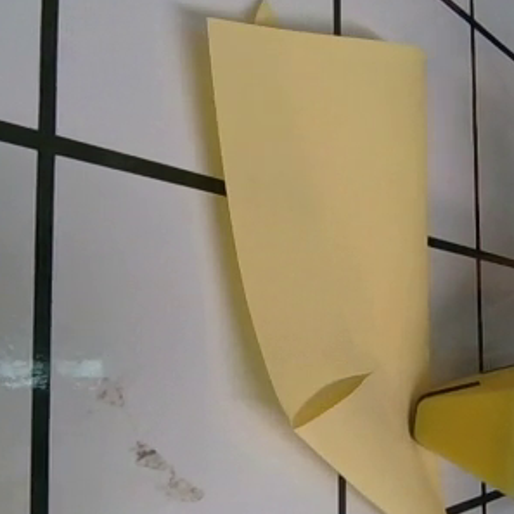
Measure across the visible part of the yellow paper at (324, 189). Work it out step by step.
Physical span ~ 12.9 cm
Endpoints: (315, 34), (341, 473)
Span in the image = sqrt((341 - 315)**2 + (473 - 34)**2) = 440 px
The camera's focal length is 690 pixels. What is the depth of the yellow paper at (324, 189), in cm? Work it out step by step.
Distance = focal length * physical span / span in the image = 690 * 12.9 / 440 = 20.2 cm
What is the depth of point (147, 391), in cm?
15.1
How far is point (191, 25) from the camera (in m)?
0.166
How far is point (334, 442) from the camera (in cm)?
20.0
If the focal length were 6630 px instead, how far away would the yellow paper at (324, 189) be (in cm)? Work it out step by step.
Distance = focal length * physical span / span in the image = 6630 * 12.9 / 440 = 194.4 cm
